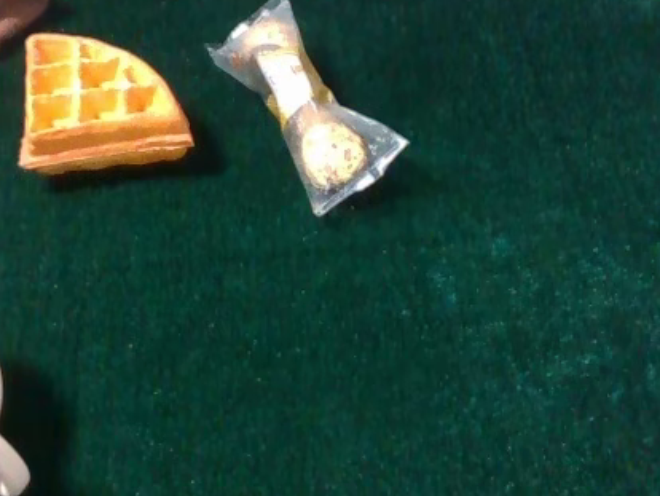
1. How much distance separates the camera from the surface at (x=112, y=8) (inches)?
23.0 in.
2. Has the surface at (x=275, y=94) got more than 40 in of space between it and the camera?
No.
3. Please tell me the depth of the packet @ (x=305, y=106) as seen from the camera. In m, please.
0.483 m.
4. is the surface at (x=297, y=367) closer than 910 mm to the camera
Yes.
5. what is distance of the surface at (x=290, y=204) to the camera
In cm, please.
48.8 cm.
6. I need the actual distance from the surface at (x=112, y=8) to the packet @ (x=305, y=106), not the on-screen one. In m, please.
0.172 m.
